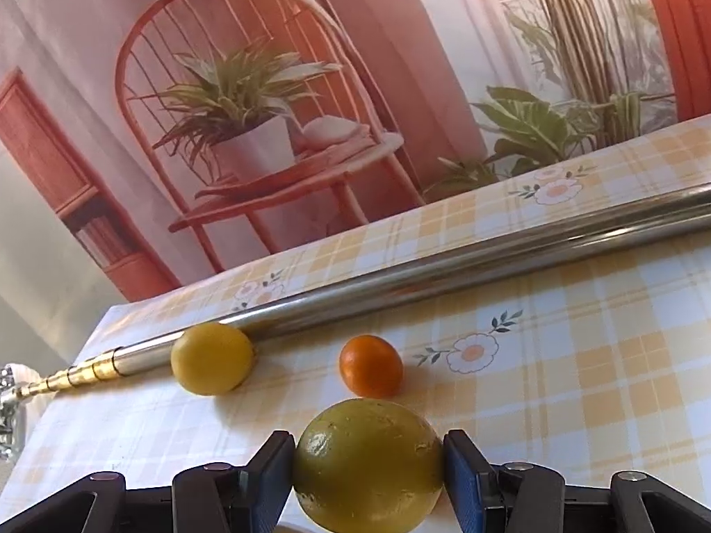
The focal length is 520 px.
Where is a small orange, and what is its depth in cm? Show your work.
Position in the image: (371, 367)
Edge pixels: (338, 366), (403, 366)
Size in pixels = 403 - 338 = 65 px
True size ~ 3.7 cm
Depth = focal length * true size / size in pixels = 520 * 3.7 / 65 = 29.6 cm
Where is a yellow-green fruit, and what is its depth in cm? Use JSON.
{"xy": [367, 465], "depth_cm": 12.0}
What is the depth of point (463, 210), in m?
0.419
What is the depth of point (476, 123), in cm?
67.5
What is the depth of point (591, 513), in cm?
8.5
